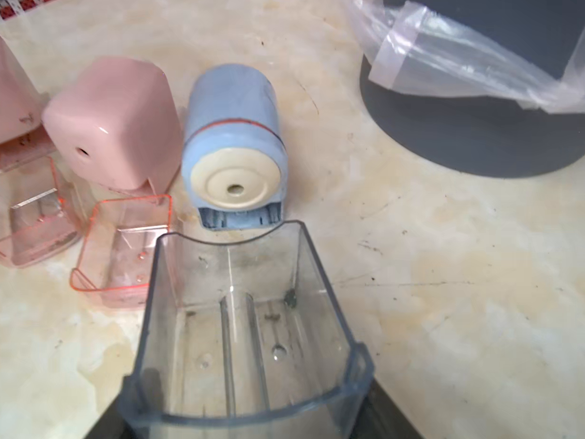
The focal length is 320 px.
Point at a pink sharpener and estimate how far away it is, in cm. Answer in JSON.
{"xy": [112, 126], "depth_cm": 18.1}
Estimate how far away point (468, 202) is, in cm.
23.3
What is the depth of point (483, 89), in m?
0.168
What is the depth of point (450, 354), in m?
0.179
